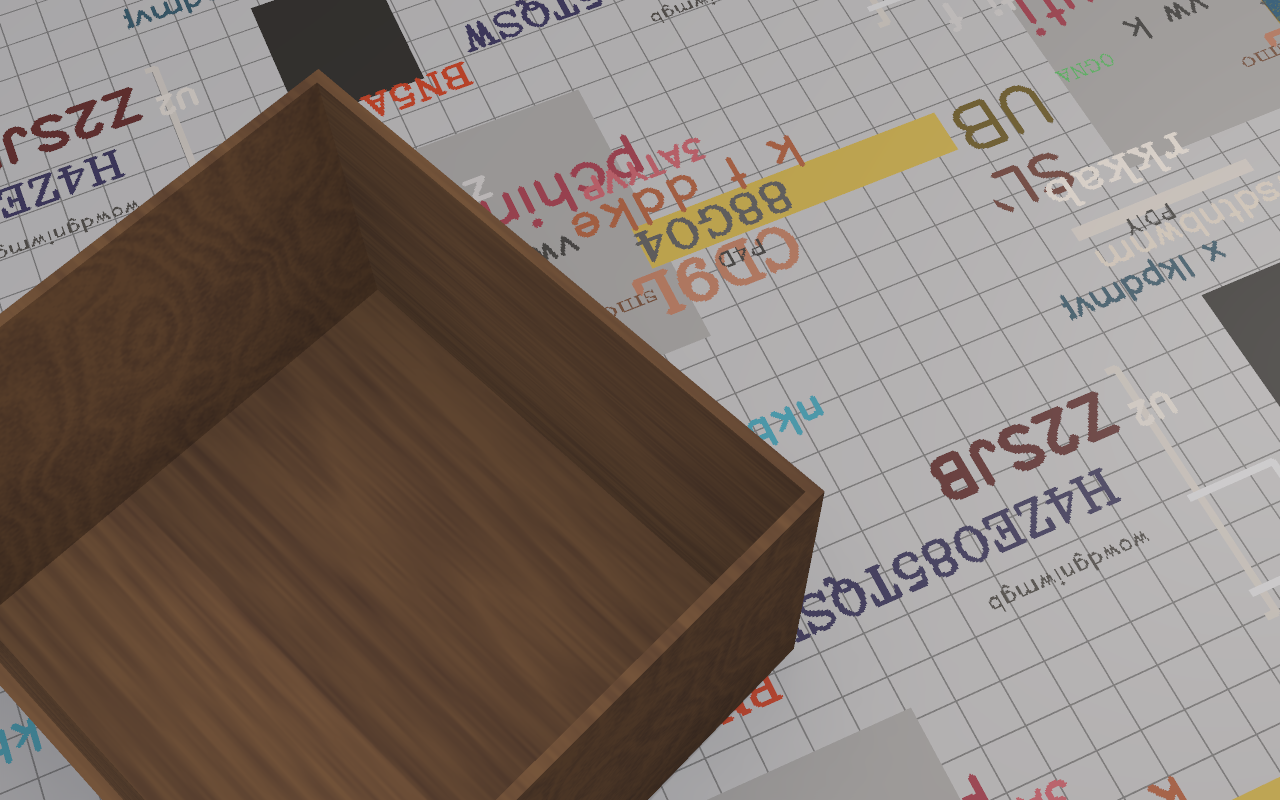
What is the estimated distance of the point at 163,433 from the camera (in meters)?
0.38

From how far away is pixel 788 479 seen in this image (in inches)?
11.77

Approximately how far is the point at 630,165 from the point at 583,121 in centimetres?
1.8

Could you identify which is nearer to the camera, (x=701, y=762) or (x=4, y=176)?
(x=701, y=762)

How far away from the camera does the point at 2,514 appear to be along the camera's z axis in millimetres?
353

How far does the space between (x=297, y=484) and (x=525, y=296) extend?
0.09 metres

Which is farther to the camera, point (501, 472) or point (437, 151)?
point (437, 151)

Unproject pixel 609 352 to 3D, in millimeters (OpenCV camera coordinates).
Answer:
(-6, -9, 322)

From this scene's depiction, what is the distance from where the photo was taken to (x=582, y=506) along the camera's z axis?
1.257ft

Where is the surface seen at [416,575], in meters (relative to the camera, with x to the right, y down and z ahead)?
(-0.049, 0.039, 0.376)

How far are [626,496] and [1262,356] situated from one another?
15.5cm

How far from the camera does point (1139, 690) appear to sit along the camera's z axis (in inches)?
14.36

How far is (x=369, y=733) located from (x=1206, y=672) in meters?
0.18

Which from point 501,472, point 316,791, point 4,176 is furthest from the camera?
point 4,176

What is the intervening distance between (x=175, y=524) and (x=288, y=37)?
14.1 centimetres

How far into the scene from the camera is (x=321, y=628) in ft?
1.22

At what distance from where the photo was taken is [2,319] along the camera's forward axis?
12.42 inches

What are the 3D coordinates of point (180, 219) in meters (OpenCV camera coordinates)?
(-0.090, -0.035, 0.335)

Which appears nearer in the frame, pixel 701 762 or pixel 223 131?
pixel 701 762

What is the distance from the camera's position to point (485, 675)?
1.199ft

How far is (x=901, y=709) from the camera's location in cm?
36.4

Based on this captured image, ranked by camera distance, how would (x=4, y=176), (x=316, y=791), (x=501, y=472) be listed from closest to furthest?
(x=316, y=791), (x=501, y=472), (x=4, y=176)

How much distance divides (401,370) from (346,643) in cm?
6.7
